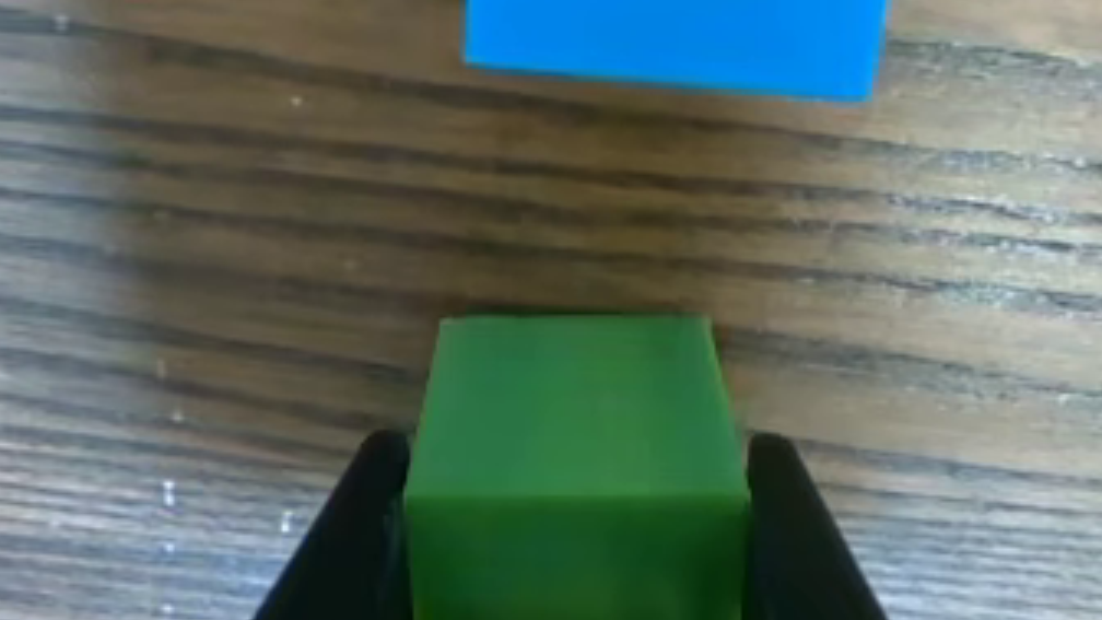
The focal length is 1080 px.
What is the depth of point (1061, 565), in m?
0.111
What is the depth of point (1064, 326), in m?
0.101
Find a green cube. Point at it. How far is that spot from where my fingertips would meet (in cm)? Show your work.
Where the fingertips would meet: pixel (568, 502), depth ≈ 9.9 cm
Green cube: pixel (575, 500), depth ≈ 7.9 cm
Forward = object depth - fingertip depth = 7.9 - 9.9 = -2.0 cm
Right of the fingertips ≈ 0.0 cm
Down from the fingertips ≈ -0.6 cm
Total distance = √(forward² + right² + down²) = √((-2.0)² + 0.0² + (-0.6)²) = 2.1 cm
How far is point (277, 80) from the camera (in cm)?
9.7
